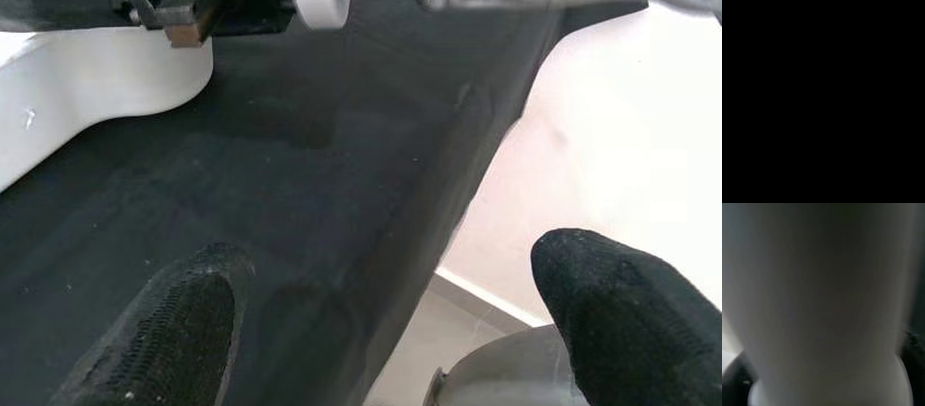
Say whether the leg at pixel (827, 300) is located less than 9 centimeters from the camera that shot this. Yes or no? Yes
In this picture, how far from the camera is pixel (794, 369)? Around 5.9 centimeters
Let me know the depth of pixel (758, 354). Around 6.2 centimeters
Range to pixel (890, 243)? Around 6.6 centimeters
